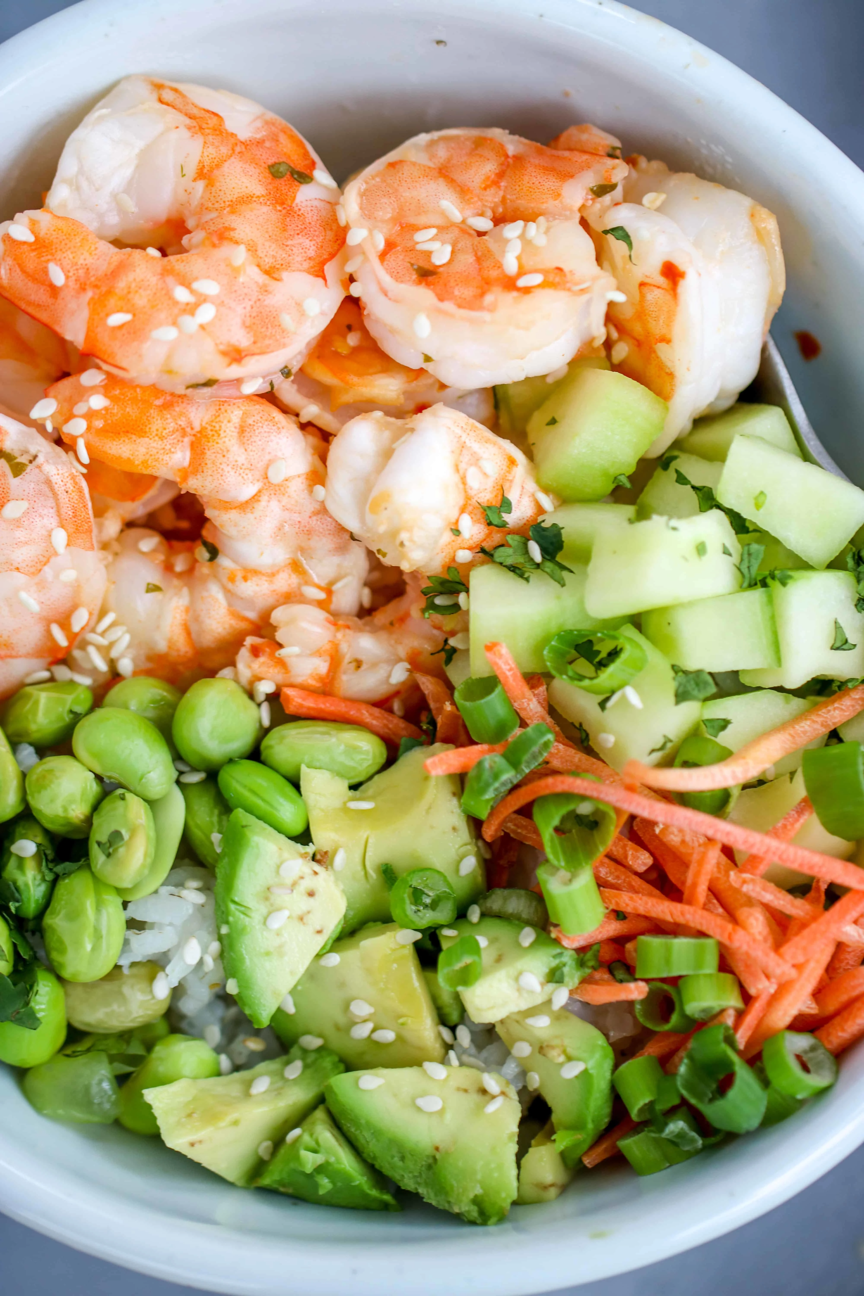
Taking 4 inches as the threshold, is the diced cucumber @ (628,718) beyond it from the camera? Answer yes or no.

yes

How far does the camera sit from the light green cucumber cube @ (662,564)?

8 inches

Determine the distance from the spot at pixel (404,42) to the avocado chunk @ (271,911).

6 inches

